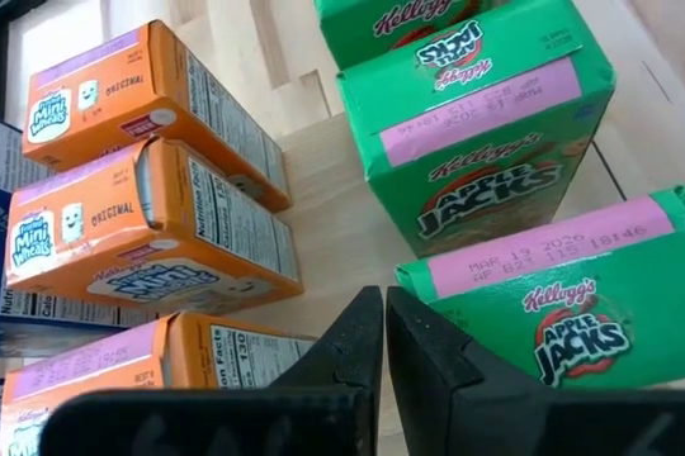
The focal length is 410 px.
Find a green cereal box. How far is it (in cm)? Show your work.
Pixel: (476, 105)
Opposite edges: (367, 178), (612, 78)
Span in the image = √((612 - 367)² + (178 - 78)²) = 265 px
Real span ≈ 7.0 cm
Distance from the camera = focal length · real span / span in the image = 410 · 7.0 / 265 = 10.8 cm
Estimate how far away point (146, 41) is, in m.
0.164
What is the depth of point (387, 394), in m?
0.216
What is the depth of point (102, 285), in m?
0.170
